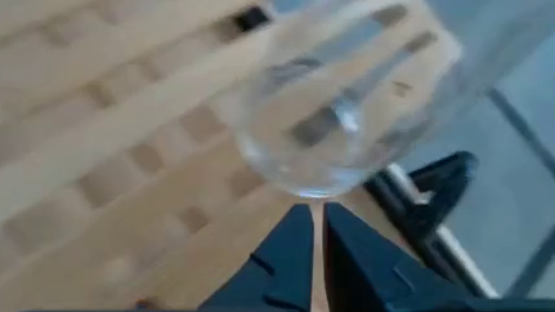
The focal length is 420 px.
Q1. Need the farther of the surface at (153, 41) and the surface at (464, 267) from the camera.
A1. Comparing how far the surface at (153, 41) and the surface at (464, 267) are from the camera, the farther is the surface at (464, 267).

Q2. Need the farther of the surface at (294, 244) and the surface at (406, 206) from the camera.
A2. Comparing how far the surface at (294, 244) and the surface at (406, 206) are from the camera, the farther is the surface at (406, 206).

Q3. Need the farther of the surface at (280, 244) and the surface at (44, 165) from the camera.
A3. Comparing how far the surface at (280, 244) and the surface at (44, 165) are from the camera, the farther is the surface at (44, 165).

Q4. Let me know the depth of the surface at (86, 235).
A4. In this image, the depth of the surface at (86, 235) is roughly 12.6 cm.

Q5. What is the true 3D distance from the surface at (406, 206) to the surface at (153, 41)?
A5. Between the surface at (406, 206) and the surface at (153, 41), the distance is 26.4 cm.

